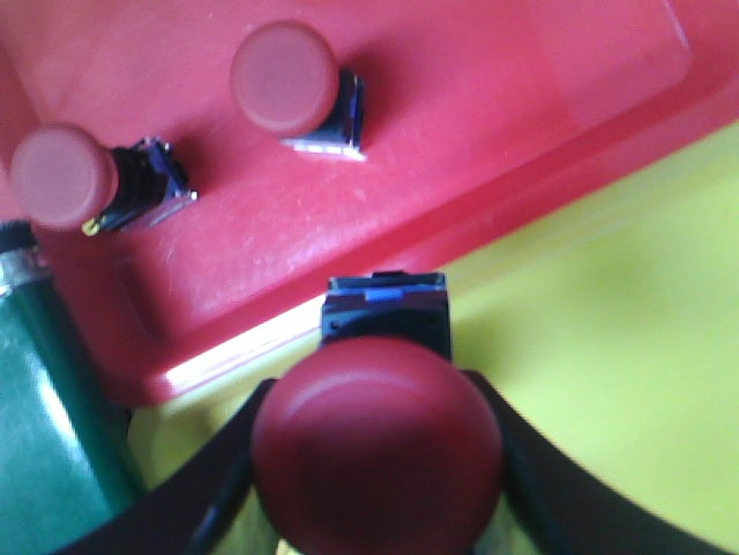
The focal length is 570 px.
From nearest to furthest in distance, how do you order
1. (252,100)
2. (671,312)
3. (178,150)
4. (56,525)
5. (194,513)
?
(194,513)
(252,100)
(56,525)
(671,312)
(178,150)

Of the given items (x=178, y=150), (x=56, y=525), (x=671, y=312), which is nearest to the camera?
(x=56, y=525)

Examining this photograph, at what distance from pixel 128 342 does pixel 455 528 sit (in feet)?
0.76

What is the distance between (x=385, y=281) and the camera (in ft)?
0.42

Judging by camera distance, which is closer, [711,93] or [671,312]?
[711,93]

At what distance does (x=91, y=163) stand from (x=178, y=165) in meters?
0.07

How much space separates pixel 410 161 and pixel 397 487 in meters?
0.20

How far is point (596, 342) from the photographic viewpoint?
0.861ft

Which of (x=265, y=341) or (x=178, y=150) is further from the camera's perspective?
(x=178, y=150)

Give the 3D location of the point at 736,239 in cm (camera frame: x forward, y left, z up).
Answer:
(25.2, -16.3, 1.1)

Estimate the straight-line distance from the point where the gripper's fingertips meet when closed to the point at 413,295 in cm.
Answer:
2.7

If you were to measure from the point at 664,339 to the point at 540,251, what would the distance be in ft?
0.22

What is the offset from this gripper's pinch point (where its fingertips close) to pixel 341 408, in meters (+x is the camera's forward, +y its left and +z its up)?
(-0.035, 0.006, 0.011)

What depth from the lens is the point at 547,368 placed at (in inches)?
10.48

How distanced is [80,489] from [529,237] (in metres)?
0.21

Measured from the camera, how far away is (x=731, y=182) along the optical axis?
0.823 ft

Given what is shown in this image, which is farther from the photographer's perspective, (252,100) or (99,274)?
(99,274)

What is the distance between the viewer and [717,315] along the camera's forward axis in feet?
0.83

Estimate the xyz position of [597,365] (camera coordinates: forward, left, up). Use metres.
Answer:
(0.263, -0.106, -0.047)

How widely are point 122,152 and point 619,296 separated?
22.7 cm

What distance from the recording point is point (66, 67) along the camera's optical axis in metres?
0.29

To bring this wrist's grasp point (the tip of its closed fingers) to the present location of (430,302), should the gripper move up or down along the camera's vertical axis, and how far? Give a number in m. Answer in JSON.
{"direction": "up", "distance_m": 0.024}

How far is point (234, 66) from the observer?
20.0cm

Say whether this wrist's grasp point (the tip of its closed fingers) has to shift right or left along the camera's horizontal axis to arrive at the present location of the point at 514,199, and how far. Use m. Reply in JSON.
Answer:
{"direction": "right", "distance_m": 0.059}

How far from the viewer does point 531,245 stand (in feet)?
0.85

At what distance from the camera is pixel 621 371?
261 millimetres

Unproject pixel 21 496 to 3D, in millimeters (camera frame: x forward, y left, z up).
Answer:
(228, 137, -92)
